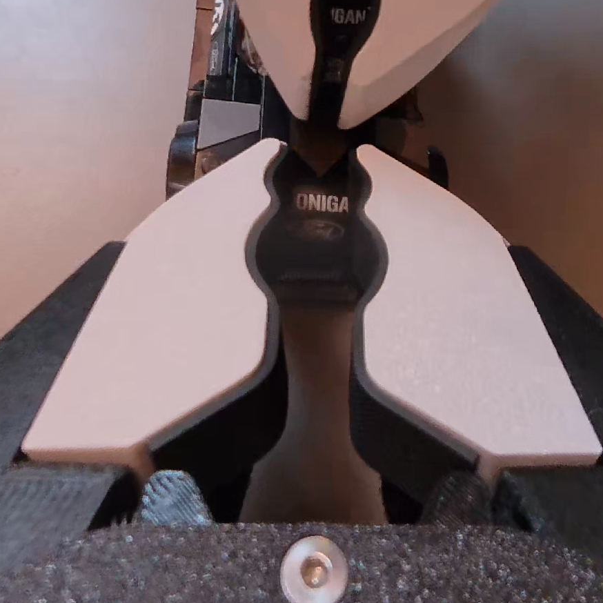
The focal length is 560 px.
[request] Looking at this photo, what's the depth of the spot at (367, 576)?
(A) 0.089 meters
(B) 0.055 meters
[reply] B
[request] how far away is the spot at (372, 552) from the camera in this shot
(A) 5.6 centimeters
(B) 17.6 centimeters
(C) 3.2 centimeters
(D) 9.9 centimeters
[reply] A
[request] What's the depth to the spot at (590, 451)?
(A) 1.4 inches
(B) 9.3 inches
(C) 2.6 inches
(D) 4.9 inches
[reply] C
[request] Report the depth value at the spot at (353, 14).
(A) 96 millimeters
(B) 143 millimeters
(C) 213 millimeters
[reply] B
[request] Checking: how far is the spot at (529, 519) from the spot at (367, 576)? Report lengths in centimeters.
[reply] 1.9 centimeters.
